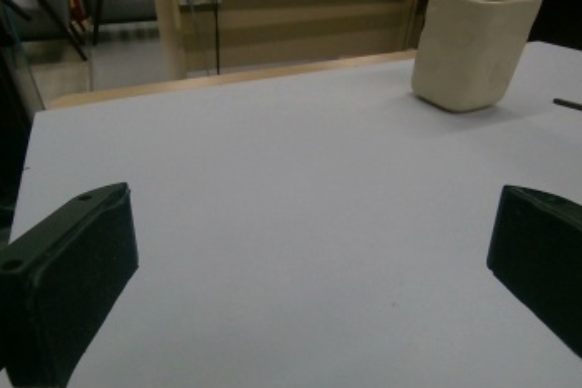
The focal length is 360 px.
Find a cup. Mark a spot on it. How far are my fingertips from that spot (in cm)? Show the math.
Where the fingertips would meet: at (306, 198), depth ≈ 11.2 cm
Cup: at (477, 20), depth ≈ 32.9 cm
Ahead = object depth − fingertip depth = 32.9 − 11.2 = 21.7 cm
Right of the fingertips ≈ 17.6 cm
Down from the fingertips ≈ -15.9 cm
Total distance = √(ahead² + right² + down²) = √(21.7² + 17.6² + (-15.9)²) = 32.1 cm
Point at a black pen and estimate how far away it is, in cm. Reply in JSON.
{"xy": [561, 102], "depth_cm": 41.0}
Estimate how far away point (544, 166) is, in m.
0.301
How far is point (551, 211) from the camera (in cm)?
7.7
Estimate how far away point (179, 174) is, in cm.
28.6
